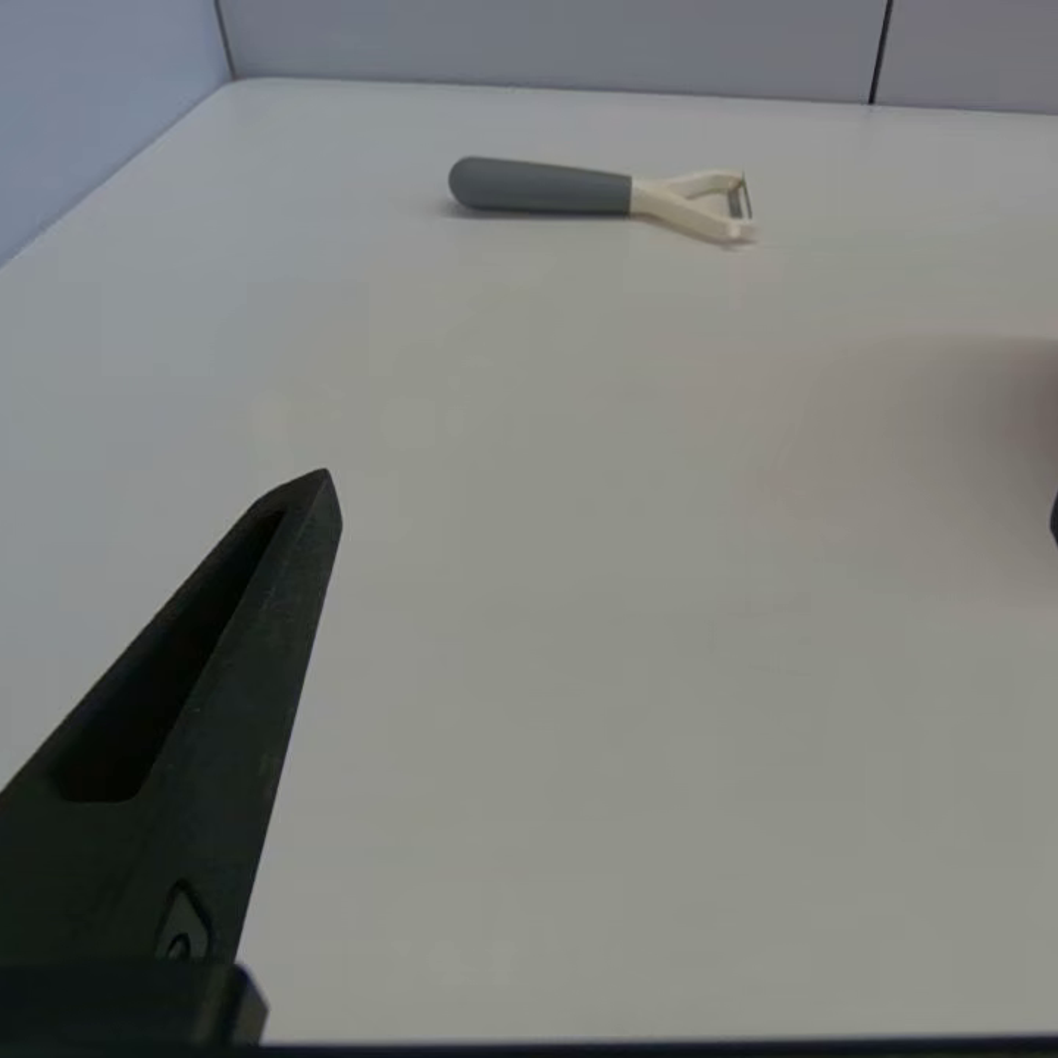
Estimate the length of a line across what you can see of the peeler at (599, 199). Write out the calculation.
Actual size ≈ 14.4 cm
Endpoints: (452, 192), (750, 207)
Size in the image = √((750 - 452)² + (207 - 192)²) = 298 px
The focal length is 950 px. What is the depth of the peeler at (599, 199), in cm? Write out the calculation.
Distance = focal length · actual size / size in the image = 950 · 14.4 / 298 = 45.9 cm
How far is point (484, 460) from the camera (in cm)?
31.1
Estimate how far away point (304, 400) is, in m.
0.334
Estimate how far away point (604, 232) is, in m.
0.441
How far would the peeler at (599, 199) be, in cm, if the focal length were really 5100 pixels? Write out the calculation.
Distance = focal length · actual size / size in the image = 5100 · 14.4 / 298 = 246.4 cm
